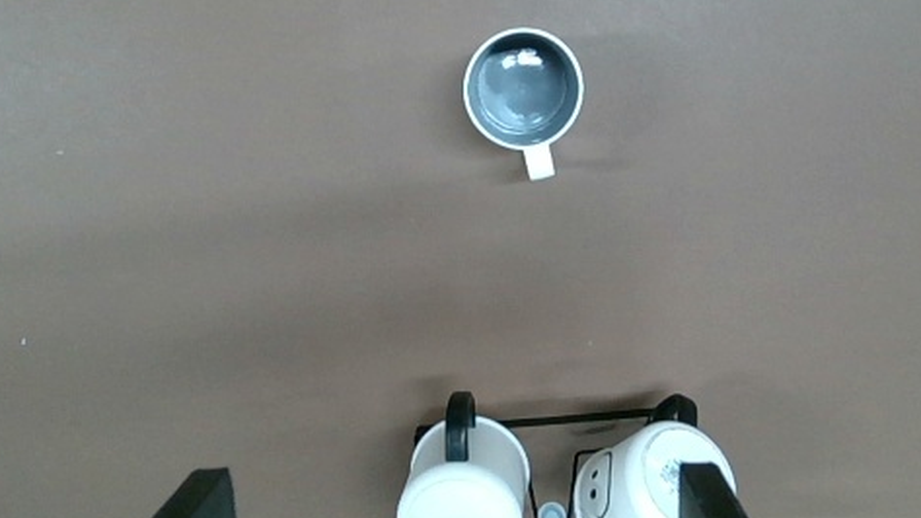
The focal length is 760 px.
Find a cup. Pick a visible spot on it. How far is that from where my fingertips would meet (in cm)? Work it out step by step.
Where the fingertips would meet: at (457, 478), depth ≈ 16.4 cm
Cup: at (460, 507), depth ≈ 49.9 cm
Forward = object depth - fingertip depth = 49.9 - 16.4 = 33.5 cm
Right of the fingertips ≈ -2.0 cm
Down from the fingertips ≈ 14.2 cm
Straight-line distance = √(forward² + right² + down²) = √(33.5² + (-2.0)² + 14.2²) = 36.4 cm
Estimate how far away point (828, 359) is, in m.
0.640
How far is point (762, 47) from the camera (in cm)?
59.8
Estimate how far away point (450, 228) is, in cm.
63.1
